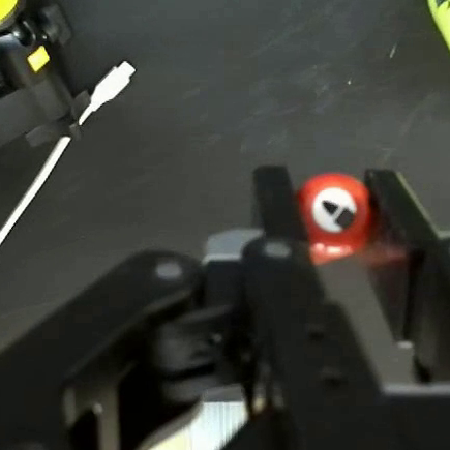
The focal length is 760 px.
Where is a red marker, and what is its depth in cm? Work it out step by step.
Position in the image: (331, 196)
Edge pixels: (327, 174), (347, 254)
Span in pixels = sqrt((347 - 327)^2 + (254 - 174)^2) = 82 px
Actual span ≈ 1.8 cm
Depth = focal length * actual span / span in pixels = 760 * 1.8 / 82 = 16.7 cm
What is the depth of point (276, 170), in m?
0.165
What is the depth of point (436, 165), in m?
0.468
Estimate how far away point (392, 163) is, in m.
0.466
